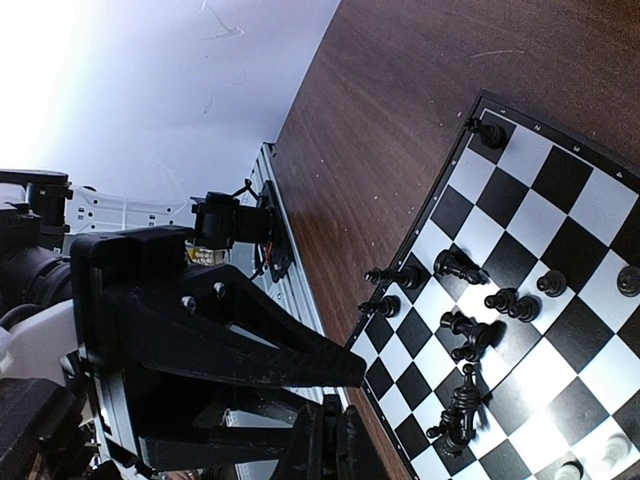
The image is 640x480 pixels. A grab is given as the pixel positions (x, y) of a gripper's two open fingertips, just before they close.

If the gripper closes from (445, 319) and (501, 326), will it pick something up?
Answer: No

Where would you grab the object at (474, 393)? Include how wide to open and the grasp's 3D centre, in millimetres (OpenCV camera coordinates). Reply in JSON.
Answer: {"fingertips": [[433, 389], [505, 403]], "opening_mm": 63, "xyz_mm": [96, 107, 199]}

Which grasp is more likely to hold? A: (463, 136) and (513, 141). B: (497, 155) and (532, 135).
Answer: A

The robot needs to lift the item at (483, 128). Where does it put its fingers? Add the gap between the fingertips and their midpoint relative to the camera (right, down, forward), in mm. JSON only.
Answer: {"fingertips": [[482, 115], [493, 155]], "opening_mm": 32, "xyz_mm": [111, -70, 206]}

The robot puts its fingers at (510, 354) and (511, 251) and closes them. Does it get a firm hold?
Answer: No

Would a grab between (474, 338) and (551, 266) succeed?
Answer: No

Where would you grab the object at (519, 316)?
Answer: [[468, 292], [561, 320]]

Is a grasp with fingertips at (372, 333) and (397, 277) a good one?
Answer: No

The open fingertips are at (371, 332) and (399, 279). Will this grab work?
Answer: No

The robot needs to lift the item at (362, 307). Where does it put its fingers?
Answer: [[379, 275], [390, 340]]

